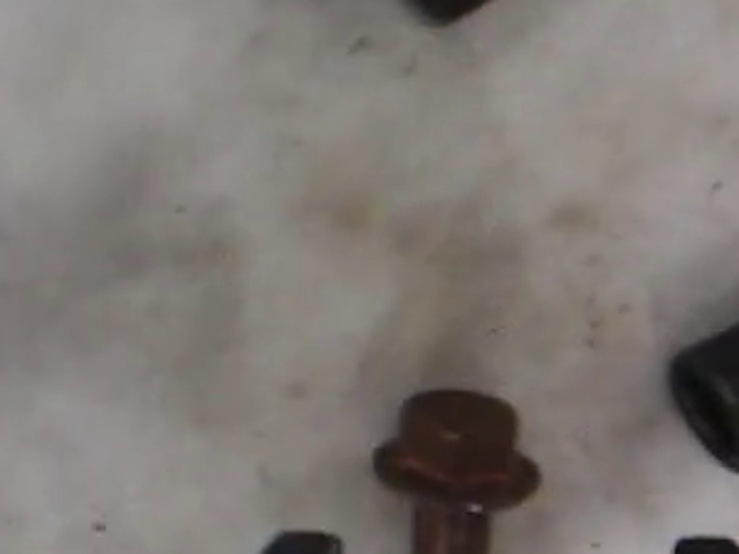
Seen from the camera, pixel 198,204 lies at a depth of 14.7 centimetres.
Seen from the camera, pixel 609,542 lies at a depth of 17.1 centimetres.
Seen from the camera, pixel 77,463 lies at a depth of 15.0 centimetres.
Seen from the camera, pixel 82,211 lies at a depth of 14.4 centimetres.
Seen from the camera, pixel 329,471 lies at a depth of 15.8 centimetres.
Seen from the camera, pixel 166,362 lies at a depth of 15.0 centimetres.
